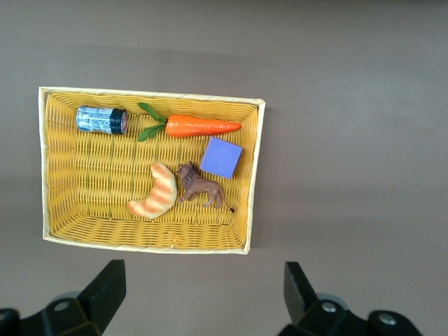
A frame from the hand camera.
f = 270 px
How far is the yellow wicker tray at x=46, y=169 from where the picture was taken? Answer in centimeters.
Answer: Its depth is about 48.5cm.
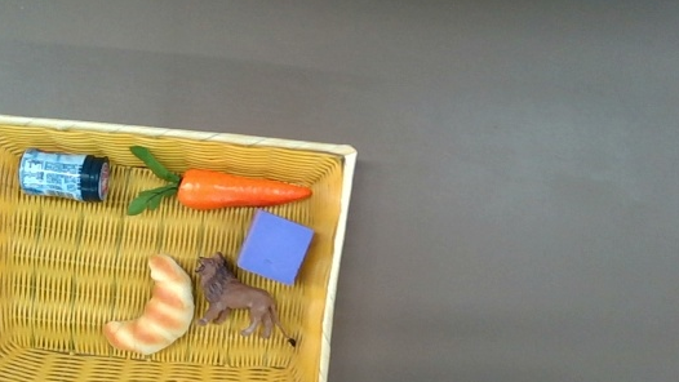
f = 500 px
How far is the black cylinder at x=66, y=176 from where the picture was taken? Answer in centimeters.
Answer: Its depth is about 49.8cm.
